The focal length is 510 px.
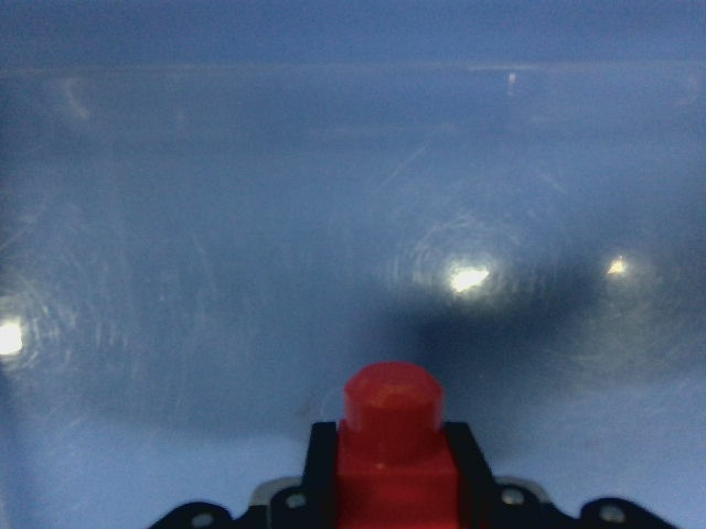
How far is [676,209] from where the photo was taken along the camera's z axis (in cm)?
17.1

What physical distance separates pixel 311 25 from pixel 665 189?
12.6 cm

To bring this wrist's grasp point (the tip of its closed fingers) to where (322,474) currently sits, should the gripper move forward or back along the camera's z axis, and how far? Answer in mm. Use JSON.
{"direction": "back", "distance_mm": 35}

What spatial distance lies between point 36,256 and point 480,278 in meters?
0.14

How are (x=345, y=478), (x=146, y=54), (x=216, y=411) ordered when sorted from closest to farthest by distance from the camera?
(x=345, y=478) < (x=146, y=54) < (x=216, y=411)

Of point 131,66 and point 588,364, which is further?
point 588,364

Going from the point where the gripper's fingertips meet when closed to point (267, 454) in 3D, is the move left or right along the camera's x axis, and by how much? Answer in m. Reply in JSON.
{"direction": "left", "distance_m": 0.042}

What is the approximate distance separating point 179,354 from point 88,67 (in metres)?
0.09

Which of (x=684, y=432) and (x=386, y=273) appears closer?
(x=386, y=273)

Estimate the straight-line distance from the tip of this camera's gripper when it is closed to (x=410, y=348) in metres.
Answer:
0.03

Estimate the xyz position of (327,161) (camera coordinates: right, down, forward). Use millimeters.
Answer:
(-9, -32, 157)

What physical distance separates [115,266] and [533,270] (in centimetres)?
13.3

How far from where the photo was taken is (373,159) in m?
0.16

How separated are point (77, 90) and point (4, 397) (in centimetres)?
9.7

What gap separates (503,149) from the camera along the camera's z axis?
0.16 m

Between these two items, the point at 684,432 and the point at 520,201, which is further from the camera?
the point at 684,432

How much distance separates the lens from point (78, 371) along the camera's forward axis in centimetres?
16.0

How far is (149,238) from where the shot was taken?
156 millimetres

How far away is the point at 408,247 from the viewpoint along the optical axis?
0.539ft

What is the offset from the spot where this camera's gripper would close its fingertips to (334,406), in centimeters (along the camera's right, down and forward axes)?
(-1.9, -1.1, 1.0)

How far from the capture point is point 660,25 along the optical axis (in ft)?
0.52

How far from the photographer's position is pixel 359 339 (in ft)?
0.55

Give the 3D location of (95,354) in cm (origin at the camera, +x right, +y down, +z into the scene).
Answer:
(-8.2, 2.8, 16.0)

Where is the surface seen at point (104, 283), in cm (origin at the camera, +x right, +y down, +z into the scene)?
(-7.8, 0.6, 15.7)

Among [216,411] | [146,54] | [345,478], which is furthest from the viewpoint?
[216,411]

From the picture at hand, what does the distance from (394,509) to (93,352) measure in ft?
0.34

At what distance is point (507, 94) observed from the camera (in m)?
0.16
